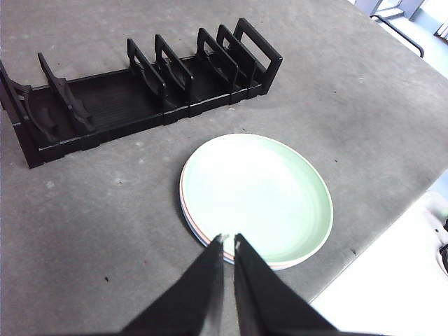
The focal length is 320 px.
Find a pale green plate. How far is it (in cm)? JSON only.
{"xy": [248, 185], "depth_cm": 45.8}
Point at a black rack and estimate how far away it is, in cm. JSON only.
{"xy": [59, 118], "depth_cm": 43.5}
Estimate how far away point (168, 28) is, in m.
0.639
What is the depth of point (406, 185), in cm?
55.6
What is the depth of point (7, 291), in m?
0.312
